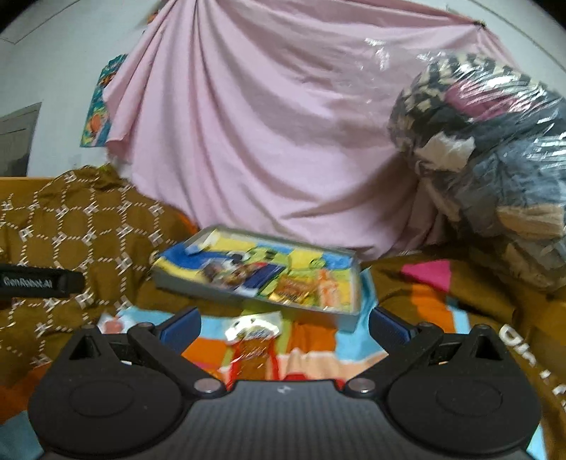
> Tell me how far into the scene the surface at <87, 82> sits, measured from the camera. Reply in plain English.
Depth: 67.4 centimeters.
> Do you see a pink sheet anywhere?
yep
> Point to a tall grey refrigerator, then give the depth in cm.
No tall grey refrigerator in view, so I can't say.
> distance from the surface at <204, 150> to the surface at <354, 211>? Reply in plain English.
I'd say 40.3 centimeters.
